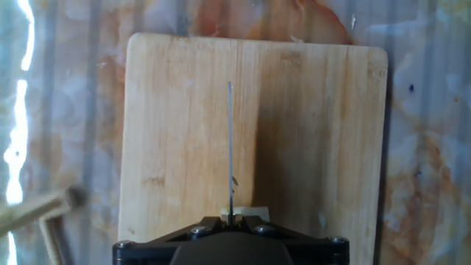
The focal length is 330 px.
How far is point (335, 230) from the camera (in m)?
0.310
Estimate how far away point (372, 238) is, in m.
0.312
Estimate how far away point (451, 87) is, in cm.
32.6
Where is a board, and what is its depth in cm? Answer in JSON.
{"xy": [310, 87], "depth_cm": 30.2}
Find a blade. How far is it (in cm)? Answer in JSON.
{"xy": [229, 88], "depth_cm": 29.7}
